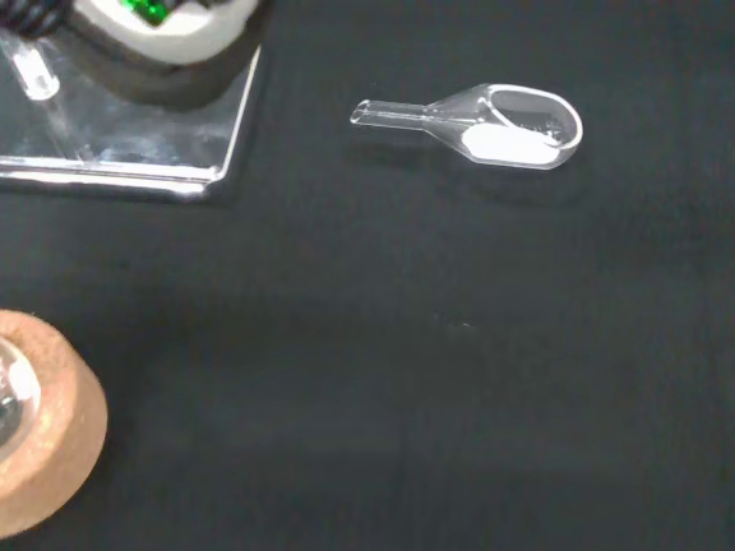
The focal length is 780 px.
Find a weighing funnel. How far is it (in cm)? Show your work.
Pixel: (505, 125)
Endpoints: (353, 110), (582, 133)
Size in the image = √((582 − 353)² + (133 − 110)²) = 230 px
Actual size ≈ 10.9 cm
Distance from the camera = focal length × actual size / size in the image = 780 × 10.9 / 230 = 37.0 cm
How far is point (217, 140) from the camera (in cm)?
37.4
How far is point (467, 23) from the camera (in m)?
0.41
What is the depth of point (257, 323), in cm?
32.5
